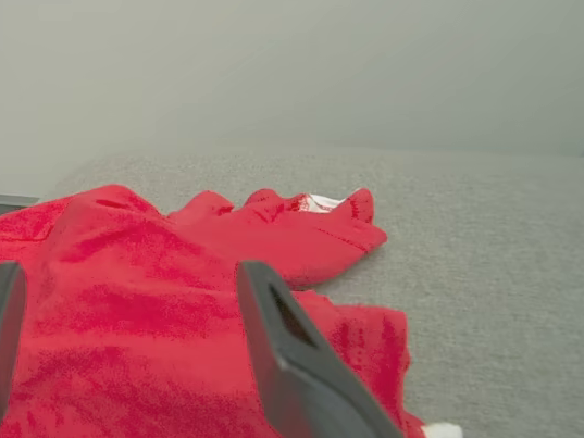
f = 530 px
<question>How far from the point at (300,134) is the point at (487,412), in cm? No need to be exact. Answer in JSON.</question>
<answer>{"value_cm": 57}</answer>
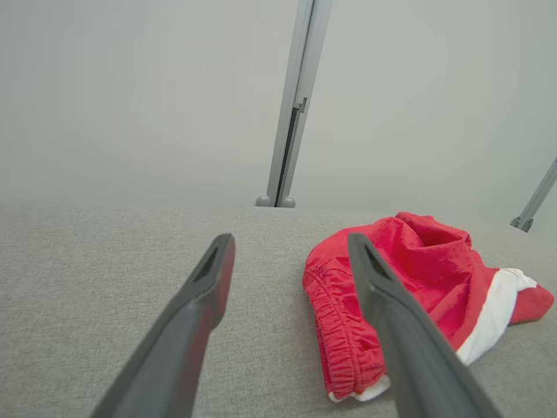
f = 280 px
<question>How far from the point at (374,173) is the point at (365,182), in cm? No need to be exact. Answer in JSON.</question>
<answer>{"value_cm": 4}</answer>
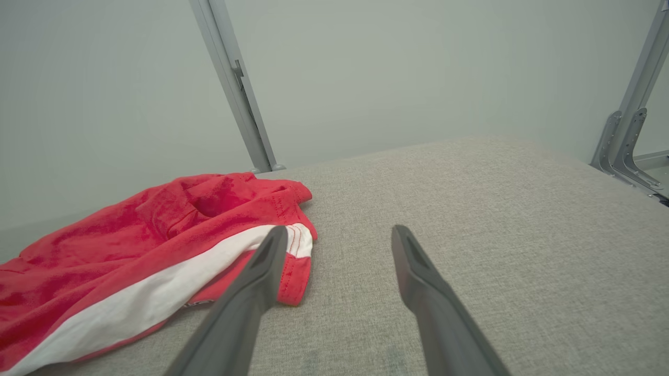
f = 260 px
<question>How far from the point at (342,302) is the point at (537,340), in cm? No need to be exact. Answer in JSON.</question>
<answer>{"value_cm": 11}</answer>
